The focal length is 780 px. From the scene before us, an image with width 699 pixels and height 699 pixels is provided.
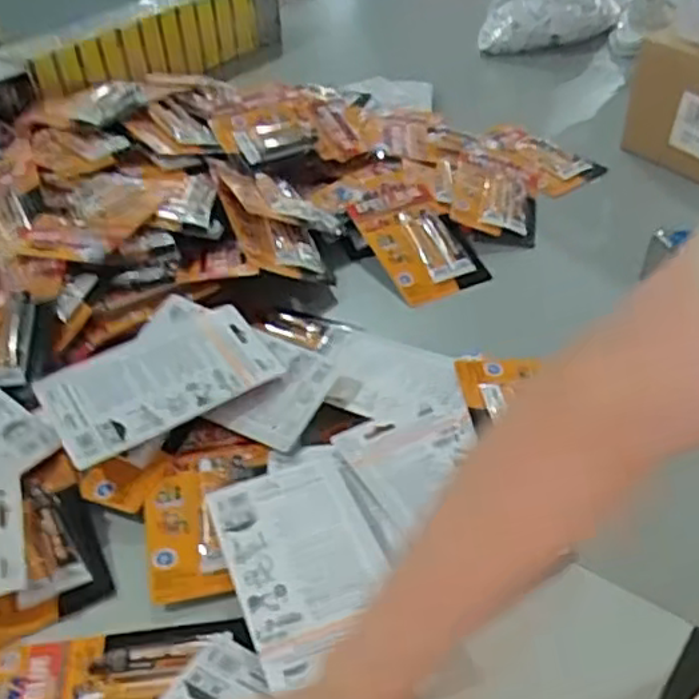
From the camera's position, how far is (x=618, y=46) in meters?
1.324

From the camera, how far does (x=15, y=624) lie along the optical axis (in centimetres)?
58.0

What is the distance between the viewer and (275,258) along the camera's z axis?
843 millimetres

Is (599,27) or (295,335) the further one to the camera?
(599,27)

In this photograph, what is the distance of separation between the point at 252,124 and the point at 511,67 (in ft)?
1.696

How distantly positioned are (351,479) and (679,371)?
1.193 feet

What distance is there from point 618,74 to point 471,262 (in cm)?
58.1

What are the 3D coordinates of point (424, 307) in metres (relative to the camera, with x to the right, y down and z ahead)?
(0.083, -0.043, 0.848)

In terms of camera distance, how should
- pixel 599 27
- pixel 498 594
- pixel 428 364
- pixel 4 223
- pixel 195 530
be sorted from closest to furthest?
1. pixel 498 594
2. pixel 195 530
3. pixel 428 364
4. pixel 4 223
5. pixel 599 27

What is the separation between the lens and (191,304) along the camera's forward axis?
0.778 metres

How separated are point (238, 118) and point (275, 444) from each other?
1.767 ft

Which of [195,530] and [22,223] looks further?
[22,223]

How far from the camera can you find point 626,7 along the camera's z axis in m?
1.298

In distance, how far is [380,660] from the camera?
0.393 meters

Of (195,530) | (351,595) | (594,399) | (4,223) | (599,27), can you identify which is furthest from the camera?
(599,27)

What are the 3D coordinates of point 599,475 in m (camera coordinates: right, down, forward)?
(0.123, 0.062, 0.371)

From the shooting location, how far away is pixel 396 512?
0.616 metres

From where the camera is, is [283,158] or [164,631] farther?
[283,158]

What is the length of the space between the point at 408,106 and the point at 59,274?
1.996 feet

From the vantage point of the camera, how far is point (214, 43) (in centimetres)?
142.3

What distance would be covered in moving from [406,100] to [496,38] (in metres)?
0.252

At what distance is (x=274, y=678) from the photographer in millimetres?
496

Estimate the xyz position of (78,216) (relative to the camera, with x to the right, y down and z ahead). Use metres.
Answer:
(-0.277, -0.133, 0.833)
